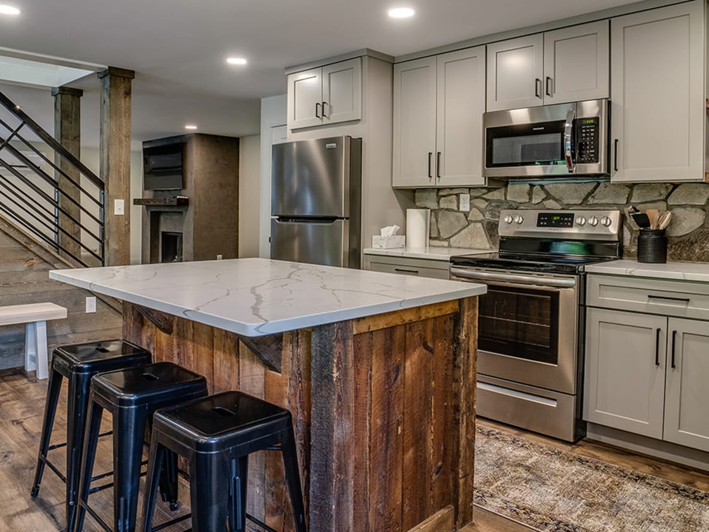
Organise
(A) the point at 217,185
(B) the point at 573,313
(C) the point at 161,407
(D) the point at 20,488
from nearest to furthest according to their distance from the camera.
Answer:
(C) the point at 161,407, (D) the point at 20,488, (B) the point at 573,313, (A) the point at 217,185

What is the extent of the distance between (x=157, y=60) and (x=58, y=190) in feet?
4.32

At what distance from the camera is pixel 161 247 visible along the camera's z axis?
9634mm

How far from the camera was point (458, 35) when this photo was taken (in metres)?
3.66

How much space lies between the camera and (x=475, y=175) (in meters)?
3.77

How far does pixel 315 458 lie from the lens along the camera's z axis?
174cm

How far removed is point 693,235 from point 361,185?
6.82 feet

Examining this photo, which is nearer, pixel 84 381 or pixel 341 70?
pixel 84 381

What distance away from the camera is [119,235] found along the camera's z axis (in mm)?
4843

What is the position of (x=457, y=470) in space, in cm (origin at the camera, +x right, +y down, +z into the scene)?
(38, 75, 218)

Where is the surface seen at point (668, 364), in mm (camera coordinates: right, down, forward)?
(1490, 465, 2761)

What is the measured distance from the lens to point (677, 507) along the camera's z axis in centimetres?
238

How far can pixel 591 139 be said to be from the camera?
3198 millimetres

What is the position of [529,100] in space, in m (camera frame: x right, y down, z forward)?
(1.06, -1.00, 3.48)

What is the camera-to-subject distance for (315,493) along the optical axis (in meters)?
1.74

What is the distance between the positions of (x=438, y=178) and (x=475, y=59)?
2.64ft

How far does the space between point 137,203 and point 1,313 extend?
5856 mm

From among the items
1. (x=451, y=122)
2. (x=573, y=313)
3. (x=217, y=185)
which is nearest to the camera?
(x=573, y=313)

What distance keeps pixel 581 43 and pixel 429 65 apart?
42.4 inches

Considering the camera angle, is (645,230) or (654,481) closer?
(654,481)

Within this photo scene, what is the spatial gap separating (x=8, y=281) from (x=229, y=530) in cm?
317

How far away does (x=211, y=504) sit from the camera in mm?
1471

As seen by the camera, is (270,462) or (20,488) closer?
(270,462)
